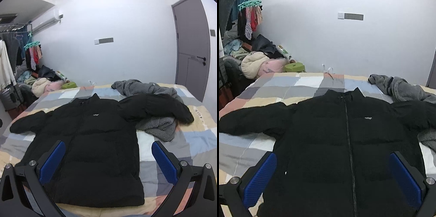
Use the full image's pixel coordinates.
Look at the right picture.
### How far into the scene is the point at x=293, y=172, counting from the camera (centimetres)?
Estimated at 36.4 centimetres.

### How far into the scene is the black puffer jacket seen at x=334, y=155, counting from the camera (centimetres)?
Close to 42.0 centimetres.

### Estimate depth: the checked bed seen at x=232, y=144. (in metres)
0.479 metres from the camera.

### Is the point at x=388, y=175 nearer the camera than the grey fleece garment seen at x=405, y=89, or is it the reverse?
The point at x=388, y=175, by the look of it.

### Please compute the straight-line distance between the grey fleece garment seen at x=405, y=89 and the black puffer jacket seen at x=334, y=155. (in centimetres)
That's roughly 59.2 centimetres.

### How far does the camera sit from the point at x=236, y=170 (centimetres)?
Roughly 38.1 centimetres from the viewpoint.

